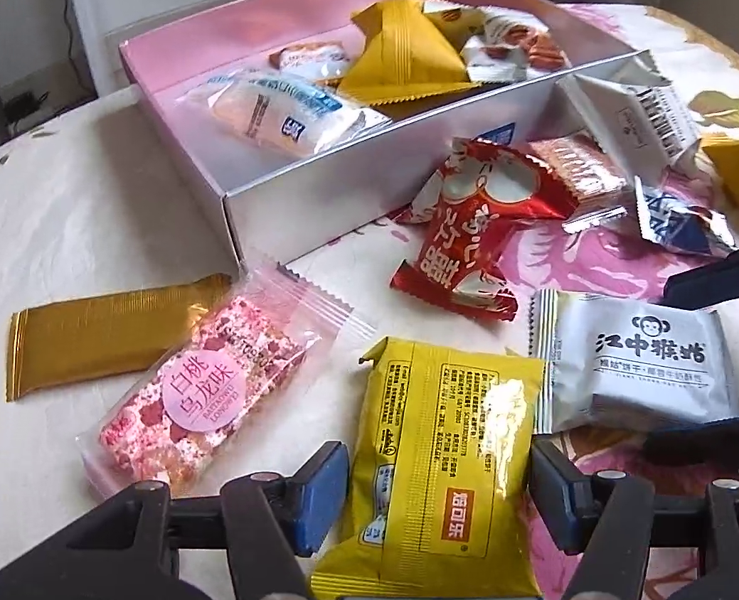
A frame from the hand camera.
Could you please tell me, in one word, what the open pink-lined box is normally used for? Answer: Storage
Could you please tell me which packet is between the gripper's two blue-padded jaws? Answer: The yellow packet
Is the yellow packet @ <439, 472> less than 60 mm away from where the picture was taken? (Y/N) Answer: N
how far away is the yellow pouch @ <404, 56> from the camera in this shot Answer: 259 mm
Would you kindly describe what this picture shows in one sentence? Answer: A robot gripper is positioned around a yellow packet on a table with a floral cloth, surrounded by other wrapped snacks and an open box holding more of them.
